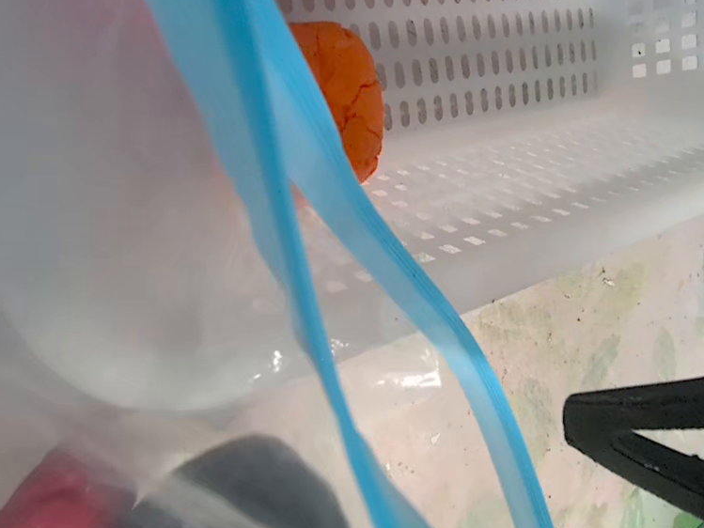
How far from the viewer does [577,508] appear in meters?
0.389

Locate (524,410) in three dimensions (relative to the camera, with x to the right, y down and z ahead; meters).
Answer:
(0.102, 0.081, 0.355)

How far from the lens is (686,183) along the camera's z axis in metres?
0.244

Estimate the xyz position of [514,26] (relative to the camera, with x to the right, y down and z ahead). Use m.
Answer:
(0.086, -0.114, 0.321)

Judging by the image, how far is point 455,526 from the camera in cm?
33.8

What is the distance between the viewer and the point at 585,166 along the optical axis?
0.269 meters

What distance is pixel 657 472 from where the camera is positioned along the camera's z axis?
143 mm

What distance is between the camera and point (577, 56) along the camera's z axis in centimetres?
34.4

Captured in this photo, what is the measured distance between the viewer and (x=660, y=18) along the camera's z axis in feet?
1.031

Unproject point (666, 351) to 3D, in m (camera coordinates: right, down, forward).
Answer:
(0.227, 0.060, 0.420)

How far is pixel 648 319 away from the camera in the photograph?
15.96 inches

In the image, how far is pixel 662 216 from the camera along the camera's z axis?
0.236 m
